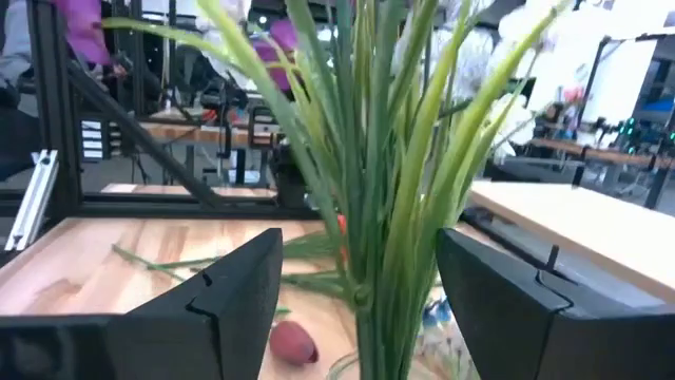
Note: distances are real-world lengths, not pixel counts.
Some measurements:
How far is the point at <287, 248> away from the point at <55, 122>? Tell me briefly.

They're about 37.6 cm apart.

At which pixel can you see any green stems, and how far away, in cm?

<369, 190>, 10.6 cm

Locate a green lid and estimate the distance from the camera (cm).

I don't see any green lid in this image.

